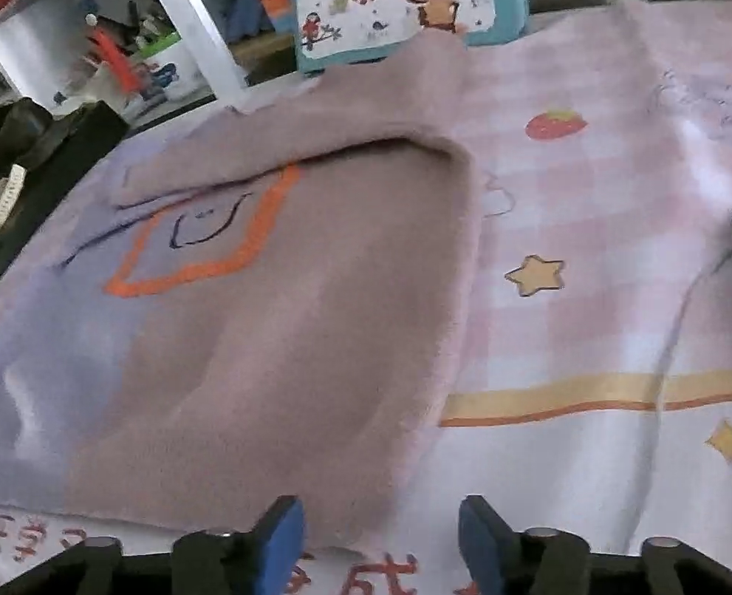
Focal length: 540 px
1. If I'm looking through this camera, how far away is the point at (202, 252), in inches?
13.7 inches
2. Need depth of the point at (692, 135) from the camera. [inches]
10.2 inches
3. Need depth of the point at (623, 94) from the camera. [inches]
12.7 inches
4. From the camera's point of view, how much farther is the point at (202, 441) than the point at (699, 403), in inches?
2.4 inches
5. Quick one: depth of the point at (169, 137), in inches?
24.7 inches
